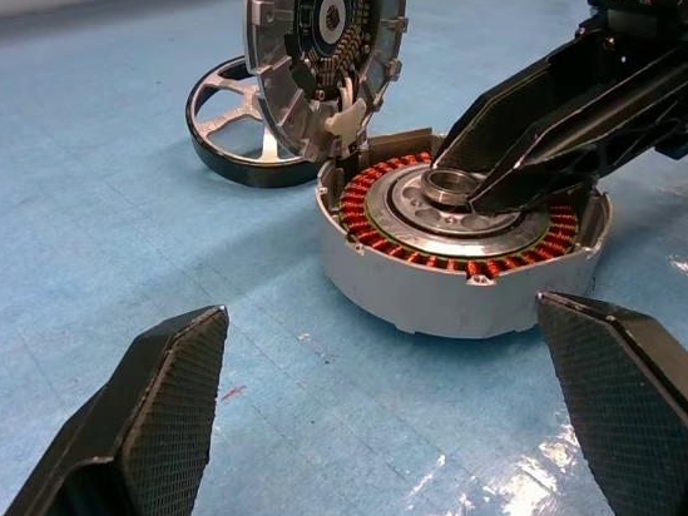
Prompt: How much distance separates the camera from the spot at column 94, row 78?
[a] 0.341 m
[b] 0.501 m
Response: a

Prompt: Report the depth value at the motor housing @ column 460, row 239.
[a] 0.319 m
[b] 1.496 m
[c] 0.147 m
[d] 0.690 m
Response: c

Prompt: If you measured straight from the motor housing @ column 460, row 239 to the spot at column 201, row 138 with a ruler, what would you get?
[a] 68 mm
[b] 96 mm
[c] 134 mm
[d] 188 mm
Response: c

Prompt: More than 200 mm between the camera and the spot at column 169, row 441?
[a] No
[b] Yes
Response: a

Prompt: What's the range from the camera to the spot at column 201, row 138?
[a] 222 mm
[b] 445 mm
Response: a

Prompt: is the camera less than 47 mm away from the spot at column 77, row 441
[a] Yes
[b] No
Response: b

